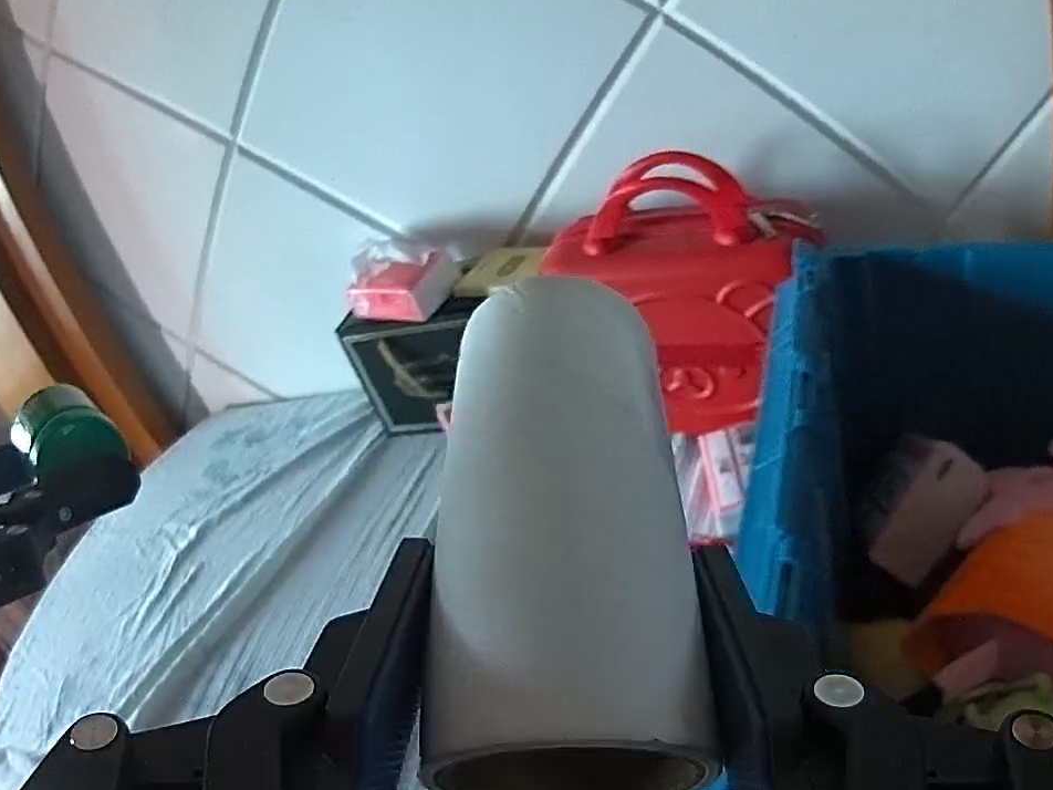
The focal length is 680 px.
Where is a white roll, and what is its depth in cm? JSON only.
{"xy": [561, 532], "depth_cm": 9.9}
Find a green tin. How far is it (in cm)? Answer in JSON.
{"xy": [64, 448], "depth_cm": 19.5}
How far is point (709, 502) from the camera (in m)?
0.682
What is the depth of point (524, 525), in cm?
10.1
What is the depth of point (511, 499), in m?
0.105
